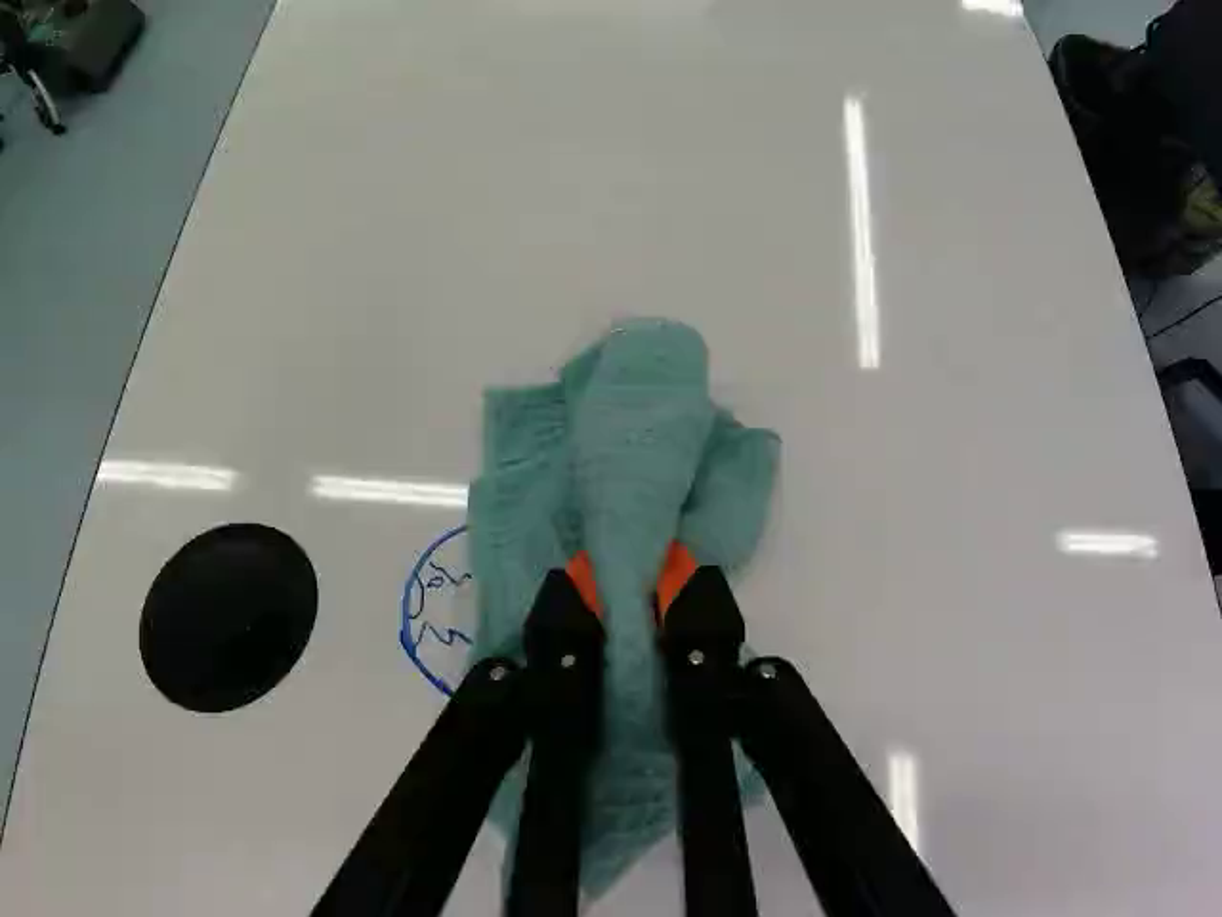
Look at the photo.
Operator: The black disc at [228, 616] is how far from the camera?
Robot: 21.7 centimetres
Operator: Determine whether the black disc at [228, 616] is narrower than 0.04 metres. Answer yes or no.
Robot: no
